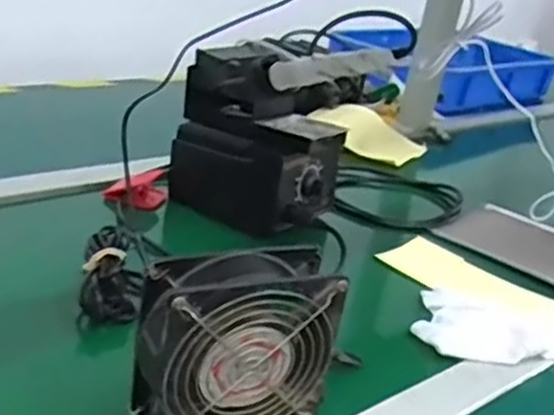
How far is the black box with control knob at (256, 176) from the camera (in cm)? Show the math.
Edges: (168, 181), (337, 174)
Real size ≈ 17.6 cm
Size in pixels = √((337 − 168)² + (181 − 174)²) = 169 px
Focal length ≈ 730 px
Depth = focal length × real size ÷ size in pixels = 730 × 17.6 ÷ 169 = 76.0 cm
